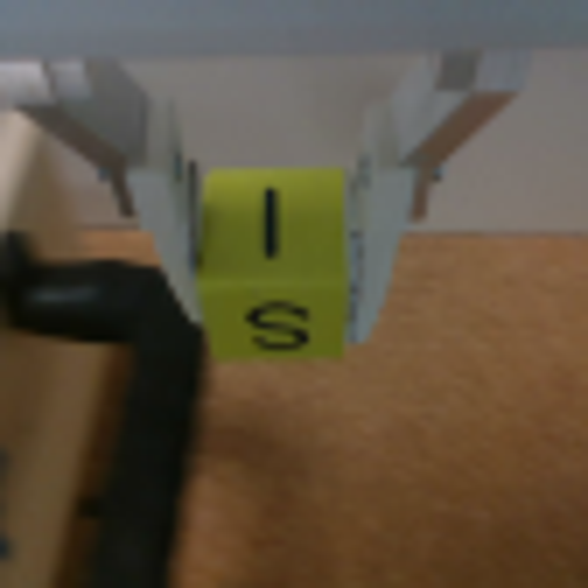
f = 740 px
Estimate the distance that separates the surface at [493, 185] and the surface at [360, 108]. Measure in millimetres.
About 105 mm
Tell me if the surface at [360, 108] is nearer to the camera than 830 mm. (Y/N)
Y
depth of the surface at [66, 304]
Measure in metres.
About 0.283 m
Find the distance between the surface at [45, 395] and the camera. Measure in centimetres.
About 34.9 cm
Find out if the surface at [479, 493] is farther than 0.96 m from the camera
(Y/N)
N
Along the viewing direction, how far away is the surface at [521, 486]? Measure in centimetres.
About 41.6 cm
